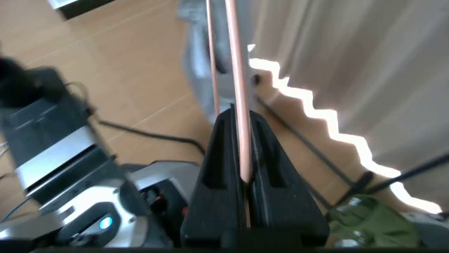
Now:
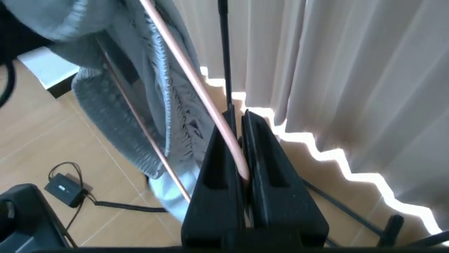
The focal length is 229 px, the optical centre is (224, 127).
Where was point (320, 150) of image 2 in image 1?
[315, 108]
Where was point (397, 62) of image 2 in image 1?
[405, 21]
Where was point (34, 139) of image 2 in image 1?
[43, 56]
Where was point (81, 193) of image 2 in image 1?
[86, 110]
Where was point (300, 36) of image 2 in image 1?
out of view
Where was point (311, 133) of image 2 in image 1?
[310, 91]
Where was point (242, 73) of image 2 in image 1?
[255, 20]
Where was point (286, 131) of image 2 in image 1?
[288, 85]
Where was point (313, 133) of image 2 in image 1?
[313, 91]
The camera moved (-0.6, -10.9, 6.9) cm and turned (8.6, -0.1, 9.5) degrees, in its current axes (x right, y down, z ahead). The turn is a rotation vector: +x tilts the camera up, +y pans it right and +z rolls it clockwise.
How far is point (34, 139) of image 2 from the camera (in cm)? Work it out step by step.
Match in image 1: (43, 56)
Lens distortion: too large to triangulate
Estimated depth ≈ 138.0 cm
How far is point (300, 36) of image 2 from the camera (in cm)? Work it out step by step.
Match in image 1: out of view, so can't triangulate
Estimated depth ≈ 79.3 cm
